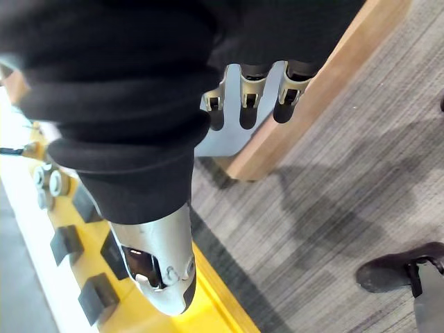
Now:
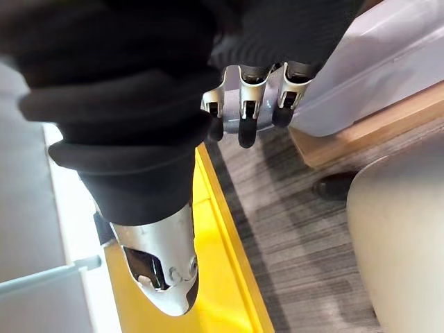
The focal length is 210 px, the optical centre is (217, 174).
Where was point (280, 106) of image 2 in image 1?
on the gripper
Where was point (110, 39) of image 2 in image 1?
on the gripper
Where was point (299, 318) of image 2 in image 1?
[306, 327]
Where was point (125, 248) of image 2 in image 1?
on the gripper
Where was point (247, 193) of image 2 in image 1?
[215, 224]
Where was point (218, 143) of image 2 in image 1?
hidden
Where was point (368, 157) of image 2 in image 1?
[293, 154]
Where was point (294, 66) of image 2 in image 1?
on the gripper
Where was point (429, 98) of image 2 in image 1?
hidden
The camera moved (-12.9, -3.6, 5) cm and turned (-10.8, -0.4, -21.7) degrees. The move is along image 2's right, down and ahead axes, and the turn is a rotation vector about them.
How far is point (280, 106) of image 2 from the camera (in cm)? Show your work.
In image 1: it moves with the camera, so can't triangulate
Depth ≈ 15.5 cm
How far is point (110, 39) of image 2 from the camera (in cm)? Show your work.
In image 1: it moves with the camera, so can't triangulate
Depth ≈ 4.2 cm
